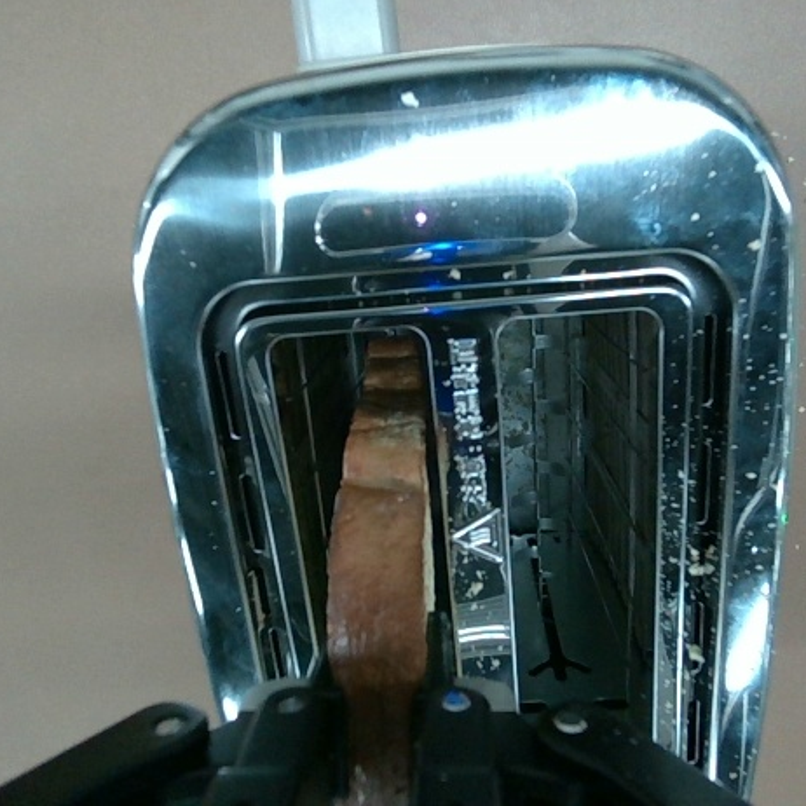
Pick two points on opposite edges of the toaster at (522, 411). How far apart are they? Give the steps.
True span ~ 14.3 cm
Edge pixels: (153, 390), (789, 427)
Apparent span = sqrt((789 - 153)**2 + (427 - 390)**2) = 637 px
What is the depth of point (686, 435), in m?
0.152
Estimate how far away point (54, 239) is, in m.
0.320
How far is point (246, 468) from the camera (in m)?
0.154
